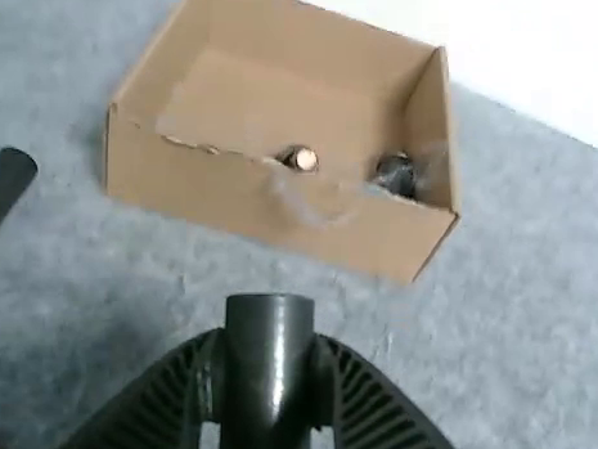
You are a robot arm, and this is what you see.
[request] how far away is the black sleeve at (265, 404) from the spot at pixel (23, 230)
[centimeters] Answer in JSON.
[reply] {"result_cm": 16.5}
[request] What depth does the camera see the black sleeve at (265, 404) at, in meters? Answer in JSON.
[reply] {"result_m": 0.115}
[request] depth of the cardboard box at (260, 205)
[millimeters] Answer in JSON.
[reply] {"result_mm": 250}
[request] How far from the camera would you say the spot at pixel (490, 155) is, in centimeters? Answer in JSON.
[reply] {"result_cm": 38.0}
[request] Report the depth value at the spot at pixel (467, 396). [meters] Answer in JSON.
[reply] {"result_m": 0.241}
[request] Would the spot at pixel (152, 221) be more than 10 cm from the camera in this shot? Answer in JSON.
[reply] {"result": true}
